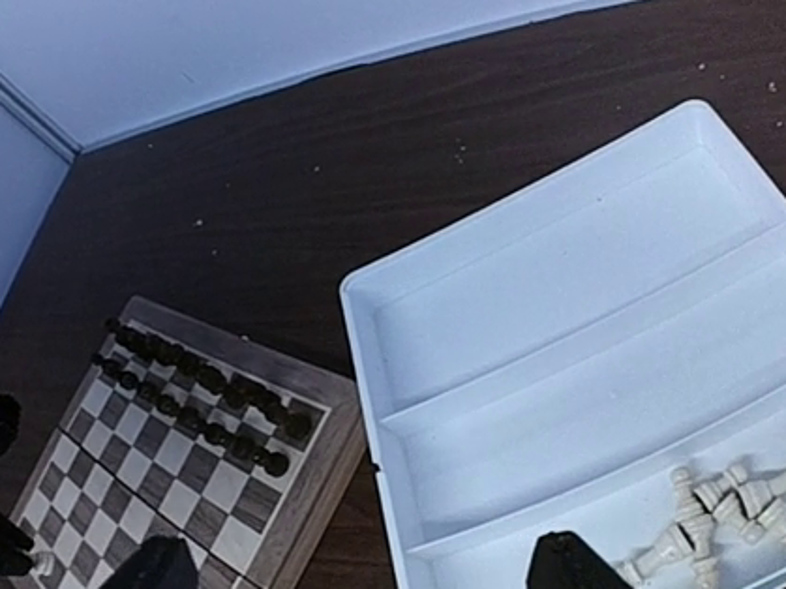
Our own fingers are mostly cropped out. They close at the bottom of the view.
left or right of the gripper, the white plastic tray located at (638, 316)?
Pretty sure it's right.
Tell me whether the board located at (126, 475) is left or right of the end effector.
Going by the photo, left.
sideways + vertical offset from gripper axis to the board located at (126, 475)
Move the gripper 0.174 meters left and 0.261 meters down.
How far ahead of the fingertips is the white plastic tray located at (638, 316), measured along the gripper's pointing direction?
That'd be 0.219 meters.
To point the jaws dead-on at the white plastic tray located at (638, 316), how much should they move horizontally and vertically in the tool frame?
You'd move 0.157 meters right and 0.087 meters down.
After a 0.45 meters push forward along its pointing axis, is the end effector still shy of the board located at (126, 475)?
no
